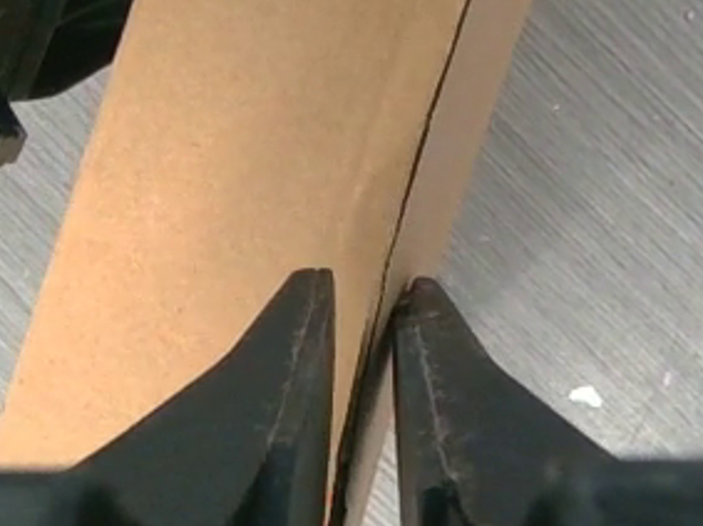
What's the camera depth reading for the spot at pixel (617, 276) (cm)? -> 35.8 cm
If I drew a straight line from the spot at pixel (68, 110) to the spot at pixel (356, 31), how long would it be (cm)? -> 23.2 cm
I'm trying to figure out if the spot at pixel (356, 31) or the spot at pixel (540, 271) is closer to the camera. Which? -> the spot at pixel (356, 31)
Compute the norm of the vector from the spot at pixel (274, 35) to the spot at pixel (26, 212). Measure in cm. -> 23.5 cm
